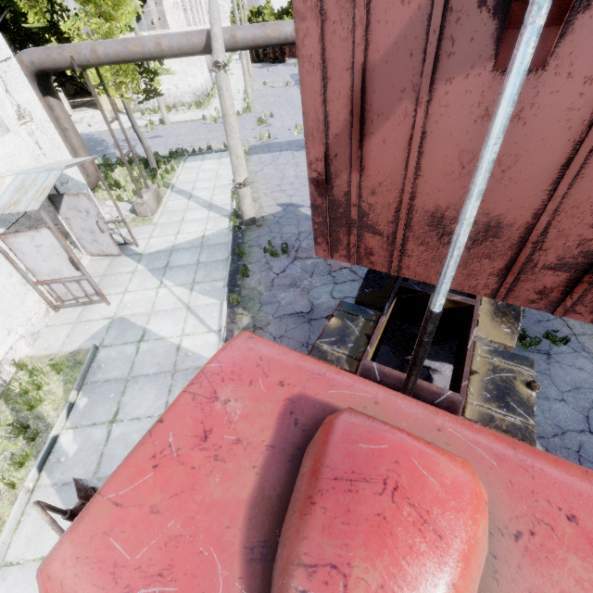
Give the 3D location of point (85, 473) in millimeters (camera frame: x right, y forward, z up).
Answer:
(-3677, 5172, -3095)

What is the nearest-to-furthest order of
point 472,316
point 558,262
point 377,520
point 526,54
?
point 377,520 → point 526,54 → point 558,262 → point 472,316

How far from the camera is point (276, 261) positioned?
9.14m

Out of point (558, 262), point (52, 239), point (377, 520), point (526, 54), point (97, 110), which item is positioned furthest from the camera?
point (97, 110)

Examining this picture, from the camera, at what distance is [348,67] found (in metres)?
2.26

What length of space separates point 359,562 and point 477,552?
1.52ft

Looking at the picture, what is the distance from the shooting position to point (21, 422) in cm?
570

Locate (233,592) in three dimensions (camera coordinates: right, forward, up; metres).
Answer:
(-0.26, 1.25, -1.25)

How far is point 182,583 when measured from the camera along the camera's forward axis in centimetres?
129

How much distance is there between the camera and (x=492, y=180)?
2326 millimetres

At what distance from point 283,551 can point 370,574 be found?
35 cm

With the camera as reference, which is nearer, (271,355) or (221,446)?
(221,446)

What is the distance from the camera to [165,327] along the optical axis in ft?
24.8

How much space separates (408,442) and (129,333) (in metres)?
7.78

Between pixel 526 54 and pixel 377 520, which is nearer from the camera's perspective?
pixel 377 520

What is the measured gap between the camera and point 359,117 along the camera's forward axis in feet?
8.00

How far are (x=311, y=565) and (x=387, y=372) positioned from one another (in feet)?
11.2

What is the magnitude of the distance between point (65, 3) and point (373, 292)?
2036 inches

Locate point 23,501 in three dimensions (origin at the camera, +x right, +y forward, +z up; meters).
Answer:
(-4.48, 4.87, -3.37)

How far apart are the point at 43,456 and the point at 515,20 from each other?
8150 millimetres

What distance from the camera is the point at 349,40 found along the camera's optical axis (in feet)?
7.04

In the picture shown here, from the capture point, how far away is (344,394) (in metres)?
1.87

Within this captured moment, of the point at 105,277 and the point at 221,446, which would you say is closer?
the point at 221,446
